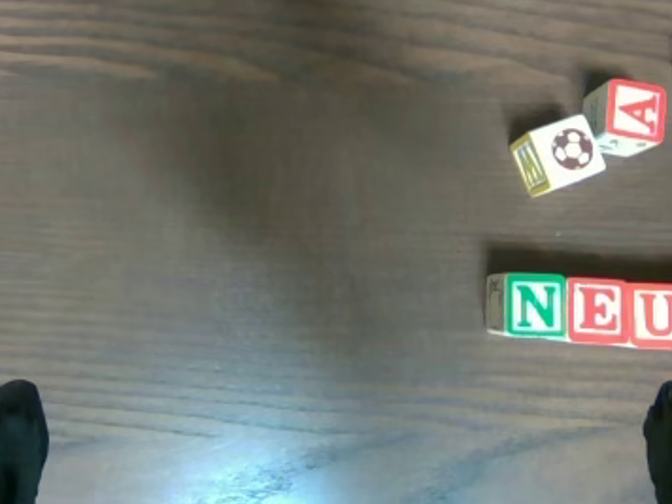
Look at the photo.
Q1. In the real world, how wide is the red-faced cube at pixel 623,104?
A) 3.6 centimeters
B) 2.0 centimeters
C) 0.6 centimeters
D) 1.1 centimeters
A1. A)

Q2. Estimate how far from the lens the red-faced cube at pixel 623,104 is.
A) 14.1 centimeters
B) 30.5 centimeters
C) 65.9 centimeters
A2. B)

